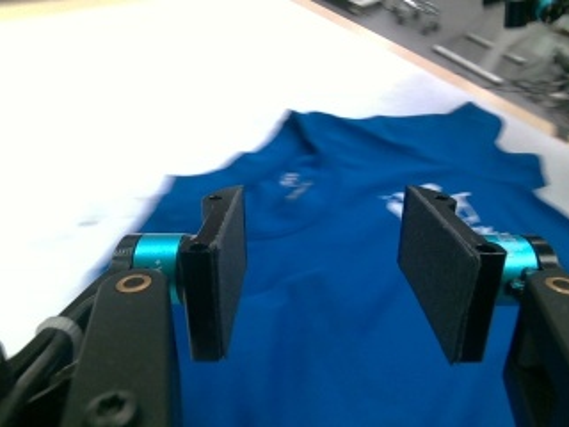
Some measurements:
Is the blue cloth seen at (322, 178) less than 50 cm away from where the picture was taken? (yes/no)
Yes
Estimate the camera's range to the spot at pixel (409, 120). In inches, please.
14.0
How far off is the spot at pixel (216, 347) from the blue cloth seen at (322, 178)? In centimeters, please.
19.3
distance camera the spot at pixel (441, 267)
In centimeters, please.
8.9
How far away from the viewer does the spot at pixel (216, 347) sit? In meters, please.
0.084
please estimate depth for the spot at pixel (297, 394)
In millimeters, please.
163
